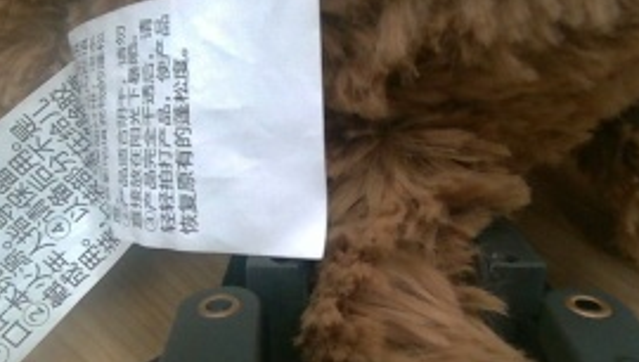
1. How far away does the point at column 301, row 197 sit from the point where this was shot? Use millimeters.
Roughly 78 millimeters.
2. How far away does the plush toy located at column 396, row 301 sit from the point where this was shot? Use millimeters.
Roughly 73 millimeters.
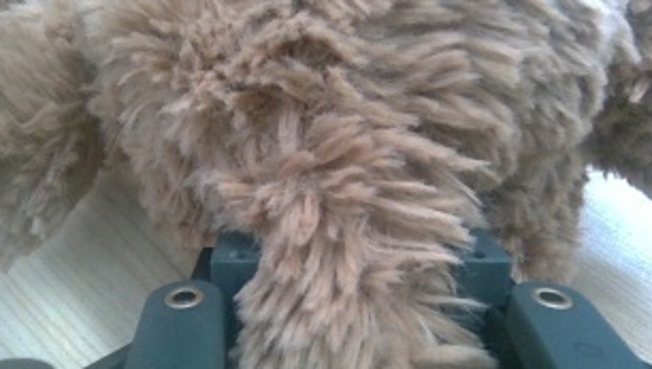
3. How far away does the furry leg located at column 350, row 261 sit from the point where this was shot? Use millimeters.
Roughly 70 millimeters.
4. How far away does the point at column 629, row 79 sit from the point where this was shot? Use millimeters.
Roughly 94 millimeters.
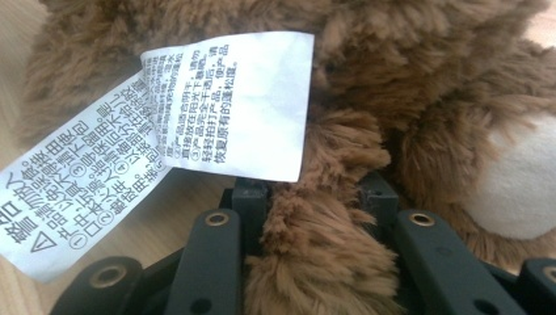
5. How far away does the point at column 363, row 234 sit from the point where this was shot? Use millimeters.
Roughly 72 millimeters.
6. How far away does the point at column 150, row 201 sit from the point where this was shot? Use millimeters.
Roughly 141 millimeters.
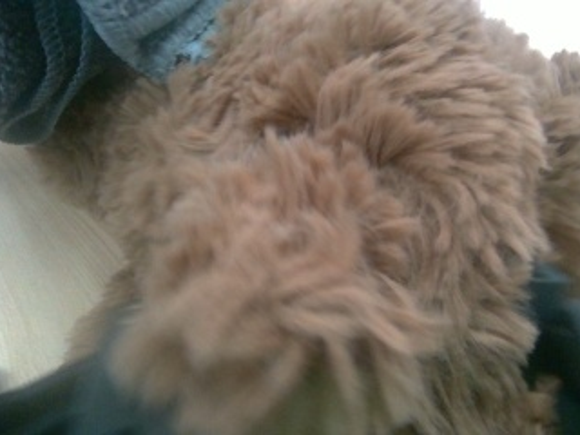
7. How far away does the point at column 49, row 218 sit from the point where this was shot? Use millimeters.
Roughly 230 millimeters.
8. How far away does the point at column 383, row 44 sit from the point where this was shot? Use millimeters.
Roughly 78 millimeters.
